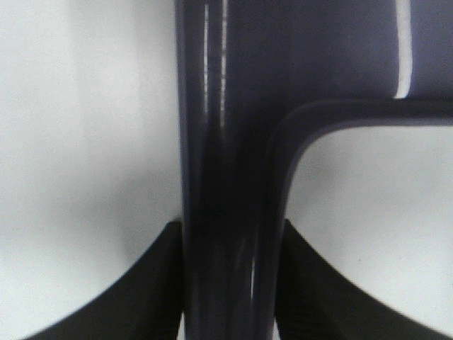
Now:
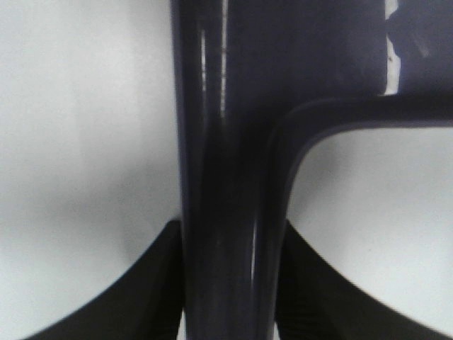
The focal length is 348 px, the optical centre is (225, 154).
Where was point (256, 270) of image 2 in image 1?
moved
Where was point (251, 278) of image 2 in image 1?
moved
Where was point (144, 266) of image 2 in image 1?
on the gripper
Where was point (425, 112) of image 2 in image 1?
out of view
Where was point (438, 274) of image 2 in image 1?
out of view
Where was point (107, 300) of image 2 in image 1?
on the gripper
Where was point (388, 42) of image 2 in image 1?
out of view
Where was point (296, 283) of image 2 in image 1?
on the gripper
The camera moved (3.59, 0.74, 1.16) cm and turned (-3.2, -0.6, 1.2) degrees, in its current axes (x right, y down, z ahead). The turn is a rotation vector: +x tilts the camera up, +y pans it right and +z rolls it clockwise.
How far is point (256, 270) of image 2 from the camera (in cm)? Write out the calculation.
Match in image 1: it moved, so can't triangulate
Depth by eye ~ 13.2 cm
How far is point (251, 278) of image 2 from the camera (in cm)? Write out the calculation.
Match in image 1: it moved, so can't triangulate
Depth by eye ~ 13.3 cm
